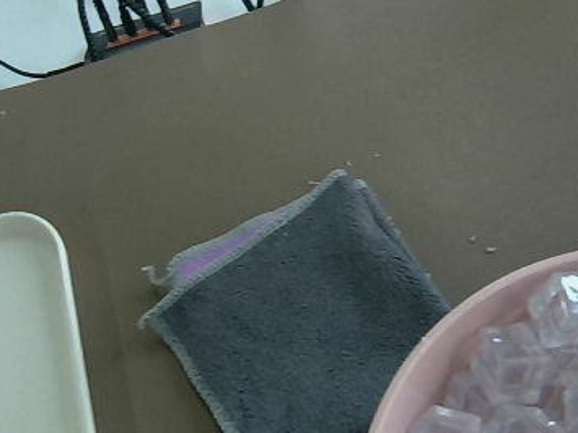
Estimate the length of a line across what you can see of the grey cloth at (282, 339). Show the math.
Physical size ~ 12.3 cm
Edges: (200, 396), (409, 254)
Size in pixels = sqrt((409 - 200)**2 + (396 - 254)**2) = 253 px
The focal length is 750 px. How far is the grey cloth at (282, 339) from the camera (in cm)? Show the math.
Distance = focal length * physical size / size in pixels = 750 * 12.3 / 253 = 36.5 cm
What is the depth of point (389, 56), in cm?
43.0
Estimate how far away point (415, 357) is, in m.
0.27
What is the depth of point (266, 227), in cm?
39.3
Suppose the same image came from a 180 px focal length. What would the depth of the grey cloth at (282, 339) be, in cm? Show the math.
Distance = focal length * physical size / size in pixels = 180 * 12.3 / 253 = 8.8 cm
